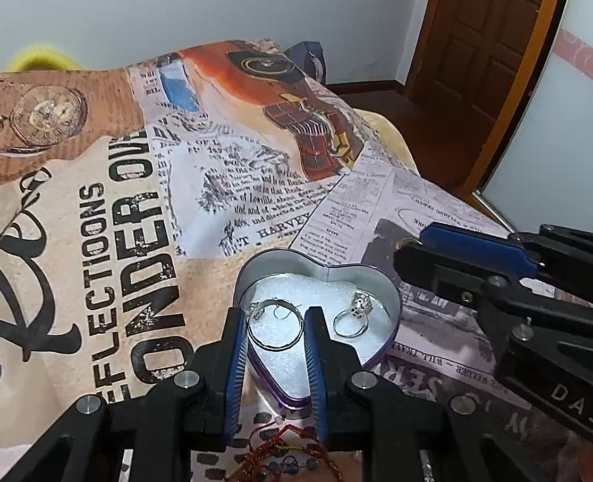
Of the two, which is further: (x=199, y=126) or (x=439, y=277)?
(x=199, y=126)

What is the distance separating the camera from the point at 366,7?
146.1 centimetres

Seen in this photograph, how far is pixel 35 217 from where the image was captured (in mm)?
210

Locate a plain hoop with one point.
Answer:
(277, 327)

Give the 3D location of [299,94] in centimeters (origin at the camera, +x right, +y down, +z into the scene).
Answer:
(0.9, -26.5, 55.3)

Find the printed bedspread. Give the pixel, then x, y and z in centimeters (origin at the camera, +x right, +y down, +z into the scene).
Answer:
(75, 234), at (-17.5, -0.5, 21.7)

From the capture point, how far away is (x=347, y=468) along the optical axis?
14.7cm

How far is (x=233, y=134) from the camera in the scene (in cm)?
35.4

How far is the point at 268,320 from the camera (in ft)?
0.626

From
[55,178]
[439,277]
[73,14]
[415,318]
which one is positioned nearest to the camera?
[439,277]

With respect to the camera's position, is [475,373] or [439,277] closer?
[439,277]

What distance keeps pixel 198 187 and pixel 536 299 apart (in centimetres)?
25.2

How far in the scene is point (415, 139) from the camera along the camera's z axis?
1.671m

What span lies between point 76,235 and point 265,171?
0.592 feet

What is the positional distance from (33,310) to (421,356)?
0.267 meters

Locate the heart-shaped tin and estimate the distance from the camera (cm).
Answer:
(375, 284), 20.2 cm

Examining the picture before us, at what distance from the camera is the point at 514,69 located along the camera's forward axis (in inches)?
49.95

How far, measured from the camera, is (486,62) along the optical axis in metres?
1.395

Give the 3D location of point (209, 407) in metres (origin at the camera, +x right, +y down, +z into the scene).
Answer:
(-0.021, 0.042, 0.071)

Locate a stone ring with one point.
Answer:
(354, 313)

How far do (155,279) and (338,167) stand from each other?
0.240m
